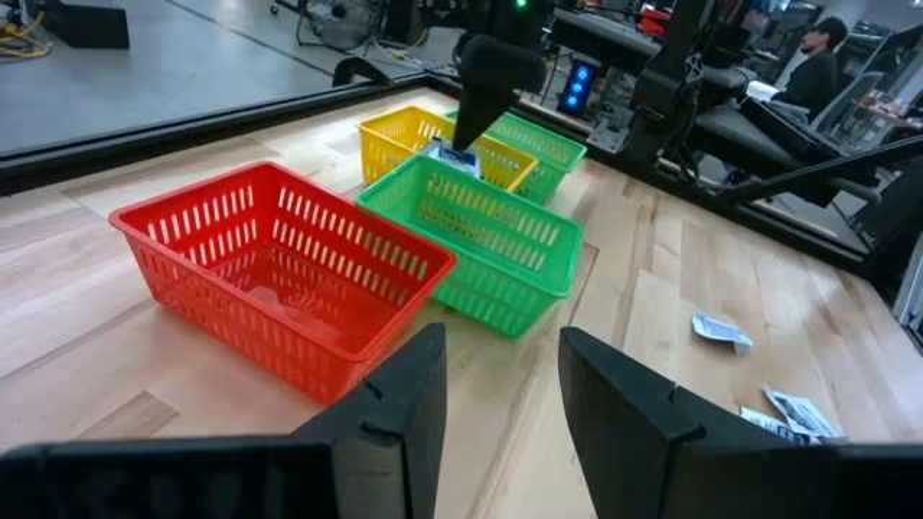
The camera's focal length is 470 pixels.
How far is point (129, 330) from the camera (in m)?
0.263
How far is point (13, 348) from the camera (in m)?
0.236
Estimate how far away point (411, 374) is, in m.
0.079
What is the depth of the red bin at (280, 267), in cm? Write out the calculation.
Real span ≈ 11.8 cm
Edges: (221, 339), (315, 186)
Span in pixels = √((315 − 221)² + (339 − 186)²) = 180 px
Distance from the camera = focal length × real span / span in pixels = 470 × 11.8 / 180 = 30.8 cm
